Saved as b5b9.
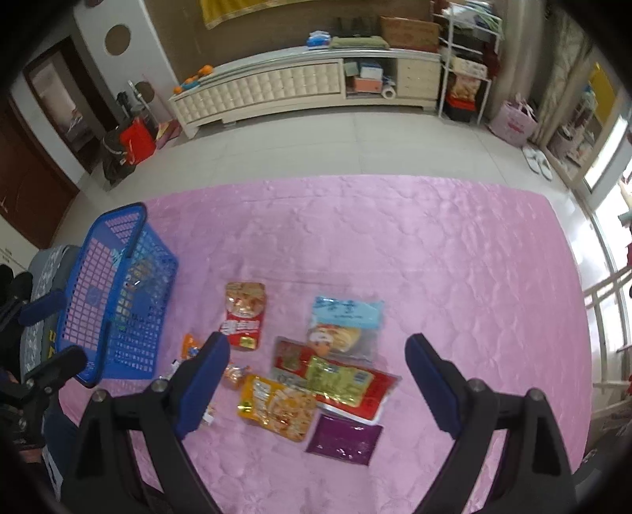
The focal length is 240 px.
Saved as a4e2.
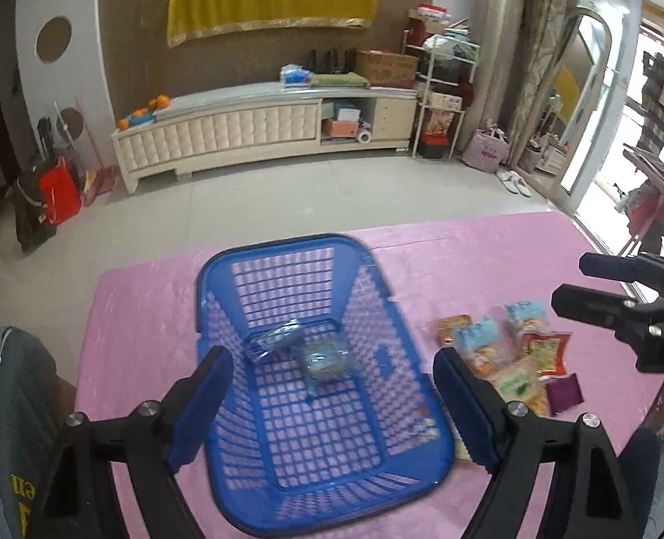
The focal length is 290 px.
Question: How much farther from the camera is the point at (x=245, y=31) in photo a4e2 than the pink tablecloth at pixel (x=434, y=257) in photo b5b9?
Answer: 0.837 meters.

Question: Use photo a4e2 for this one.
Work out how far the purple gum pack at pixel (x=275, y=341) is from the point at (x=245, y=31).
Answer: ~1.675 meters.

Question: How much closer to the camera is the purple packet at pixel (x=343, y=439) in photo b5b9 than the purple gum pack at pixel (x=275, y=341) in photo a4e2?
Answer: 0.117 meters.

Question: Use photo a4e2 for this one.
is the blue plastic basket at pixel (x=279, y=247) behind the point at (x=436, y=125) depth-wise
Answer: No.

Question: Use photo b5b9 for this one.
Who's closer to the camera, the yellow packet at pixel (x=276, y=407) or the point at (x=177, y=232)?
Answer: The yellow packet at pixel (x=276, y=407).

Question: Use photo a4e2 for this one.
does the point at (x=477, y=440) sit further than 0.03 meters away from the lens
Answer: Yes.

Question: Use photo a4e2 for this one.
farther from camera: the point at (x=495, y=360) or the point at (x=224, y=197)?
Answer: The point at (x=224, y=197).

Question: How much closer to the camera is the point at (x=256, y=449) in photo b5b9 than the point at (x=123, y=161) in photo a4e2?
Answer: 0.933 meters.

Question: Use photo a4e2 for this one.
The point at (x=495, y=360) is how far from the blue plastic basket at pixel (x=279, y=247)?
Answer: ~0.292 meters.

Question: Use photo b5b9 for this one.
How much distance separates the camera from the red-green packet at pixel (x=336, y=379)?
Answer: ~0.245 meters.

